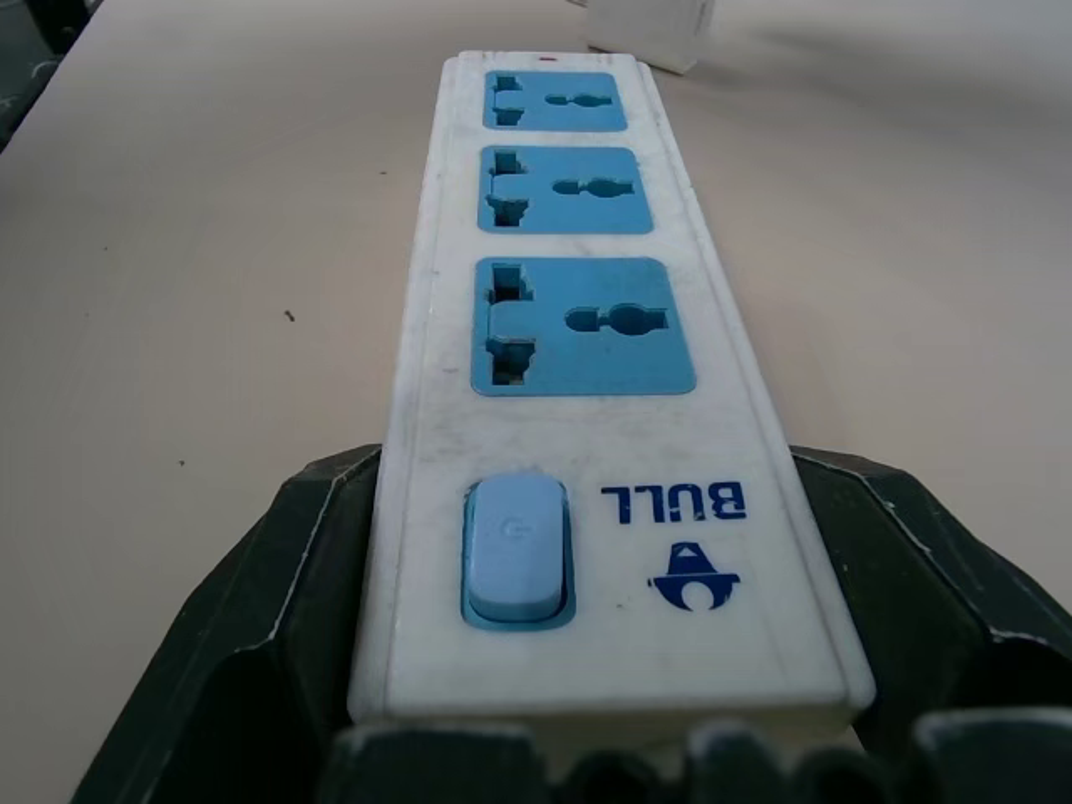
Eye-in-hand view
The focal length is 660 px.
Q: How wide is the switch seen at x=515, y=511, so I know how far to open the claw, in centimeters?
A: 1.1 centimeters
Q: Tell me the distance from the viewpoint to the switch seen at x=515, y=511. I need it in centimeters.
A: 7.3 centimeters
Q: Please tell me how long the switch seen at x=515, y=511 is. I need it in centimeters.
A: 1.6 centimeters
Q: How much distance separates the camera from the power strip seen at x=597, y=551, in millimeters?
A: 72 millimeters
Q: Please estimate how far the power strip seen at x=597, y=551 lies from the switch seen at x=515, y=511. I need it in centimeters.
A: 1.0 centimeters
